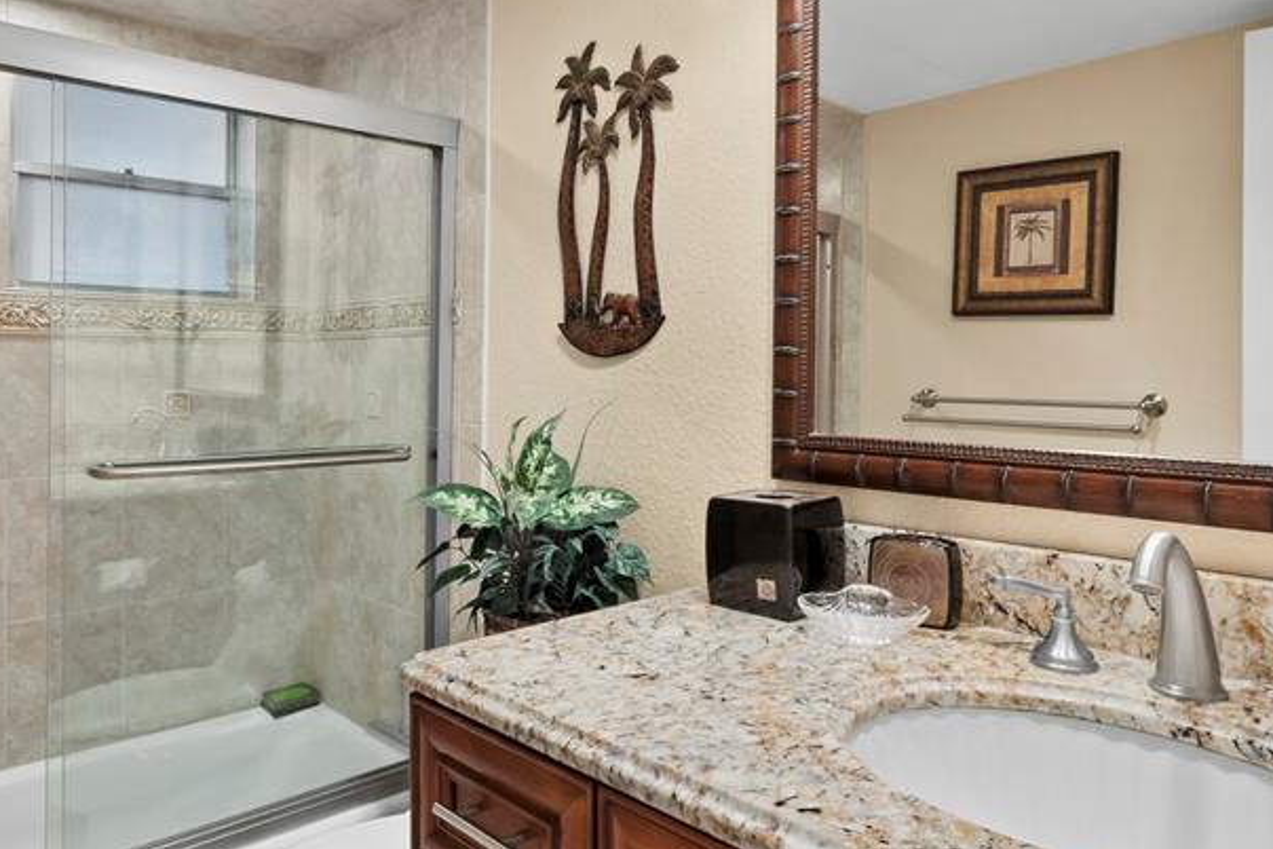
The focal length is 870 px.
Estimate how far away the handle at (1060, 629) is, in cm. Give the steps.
Opposite edges: (992, 579), (1096, 670)
Real size ≈ 13.1 cm
Size in pixels = √((1096 - 992)² + (670 - 579)²) = 138 px
Depth = focal length · real size / size in pixels = 870 · 13.1 / 138 = 82.6 cm
